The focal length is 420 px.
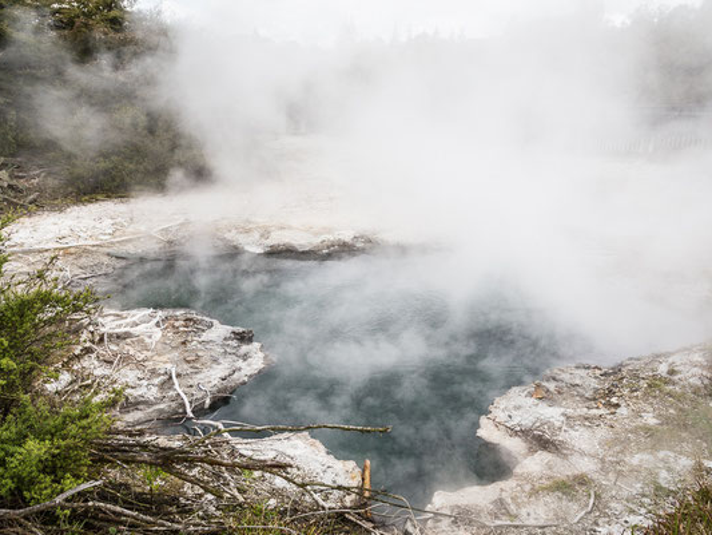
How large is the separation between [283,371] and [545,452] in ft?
8.58

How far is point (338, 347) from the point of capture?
500 cm

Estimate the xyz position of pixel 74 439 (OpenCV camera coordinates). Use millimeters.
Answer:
(-1326, 808, 1950)

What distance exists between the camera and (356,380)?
14.8ft

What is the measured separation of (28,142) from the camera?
27.7 ft

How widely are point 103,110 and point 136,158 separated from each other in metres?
1.54

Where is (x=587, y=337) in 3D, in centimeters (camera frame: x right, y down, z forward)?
(278, 85, 517)

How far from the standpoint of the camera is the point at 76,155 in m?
8.65

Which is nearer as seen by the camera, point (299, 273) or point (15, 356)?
point (15, 356)

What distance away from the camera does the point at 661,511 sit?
2.82 m

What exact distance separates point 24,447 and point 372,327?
154 inches

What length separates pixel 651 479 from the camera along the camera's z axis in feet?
10.2

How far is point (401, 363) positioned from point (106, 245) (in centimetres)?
500

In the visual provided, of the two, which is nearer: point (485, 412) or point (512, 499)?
point (512, 499)

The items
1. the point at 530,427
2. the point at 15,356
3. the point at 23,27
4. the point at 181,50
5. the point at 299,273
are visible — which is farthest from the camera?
the point at 181,50

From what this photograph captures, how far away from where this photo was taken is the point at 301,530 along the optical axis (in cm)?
236

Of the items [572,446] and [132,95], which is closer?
[572,446]

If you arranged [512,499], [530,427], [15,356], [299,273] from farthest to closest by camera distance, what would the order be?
[299,273] → [530,427] → [512,499] → [15,356]

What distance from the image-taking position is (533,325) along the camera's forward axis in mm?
5419

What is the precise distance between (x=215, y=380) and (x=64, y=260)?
350 centimetres

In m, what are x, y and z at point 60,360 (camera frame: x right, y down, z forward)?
(-2.50, 0.79, 3.50)

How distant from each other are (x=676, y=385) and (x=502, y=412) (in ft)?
5.33

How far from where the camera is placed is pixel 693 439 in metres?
3.41
